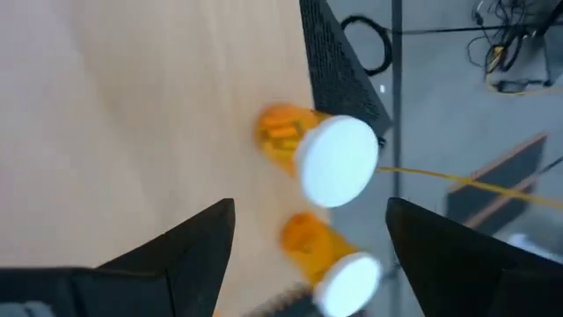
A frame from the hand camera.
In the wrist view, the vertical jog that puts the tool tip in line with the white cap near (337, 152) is 0.013 meters up.
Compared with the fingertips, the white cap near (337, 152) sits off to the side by 0.014 meters right.
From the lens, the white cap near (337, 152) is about 0.131 meters away.
